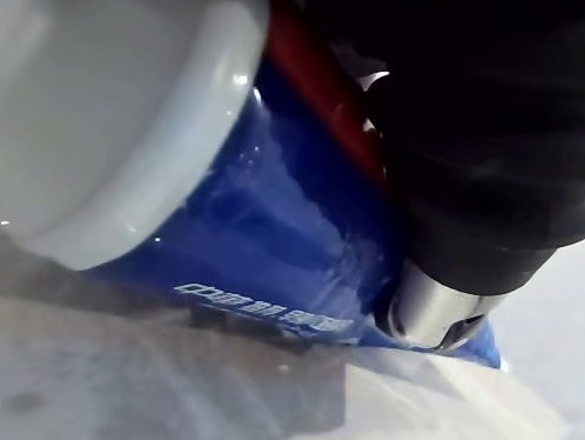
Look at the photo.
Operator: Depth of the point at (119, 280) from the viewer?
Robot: About 62 millimetres.
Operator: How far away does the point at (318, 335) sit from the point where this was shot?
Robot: About 89 millimetres.
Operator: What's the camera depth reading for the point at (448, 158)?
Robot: About 62 millimetres.
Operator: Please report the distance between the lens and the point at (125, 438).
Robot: About 103 millimetres.
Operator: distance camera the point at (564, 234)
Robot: About 65 millimetres.
